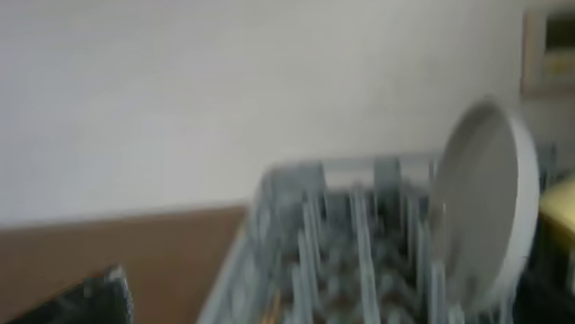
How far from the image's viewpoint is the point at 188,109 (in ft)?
2.06

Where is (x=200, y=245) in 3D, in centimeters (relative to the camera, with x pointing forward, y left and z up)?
(57.3, 11.8, -11.4)

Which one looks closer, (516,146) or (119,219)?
(516,146)

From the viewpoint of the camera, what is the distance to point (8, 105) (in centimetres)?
63.8

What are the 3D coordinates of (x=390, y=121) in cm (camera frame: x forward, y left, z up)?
(61.9, -16.1, 6.2)

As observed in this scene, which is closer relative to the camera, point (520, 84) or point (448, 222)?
point (448, 222)

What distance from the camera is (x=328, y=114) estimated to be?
24.41 inches

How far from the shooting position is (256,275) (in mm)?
388

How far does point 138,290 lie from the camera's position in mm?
495

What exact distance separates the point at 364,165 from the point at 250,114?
0.653ft

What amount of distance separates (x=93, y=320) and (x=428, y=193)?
47.5cm

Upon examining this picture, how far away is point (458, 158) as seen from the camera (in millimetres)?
393

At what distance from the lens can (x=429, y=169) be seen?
516 millimetres

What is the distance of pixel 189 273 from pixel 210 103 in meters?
0.25

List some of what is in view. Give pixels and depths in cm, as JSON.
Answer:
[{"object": "rack", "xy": [349, 257], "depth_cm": 46.5}, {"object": "plate", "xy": [488, 205], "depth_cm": 33.1}]

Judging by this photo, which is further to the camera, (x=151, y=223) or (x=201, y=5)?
(x=151, y=223)

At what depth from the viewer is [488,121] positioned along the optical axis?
338 millimetres

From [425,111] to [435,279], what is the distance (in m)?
0.36
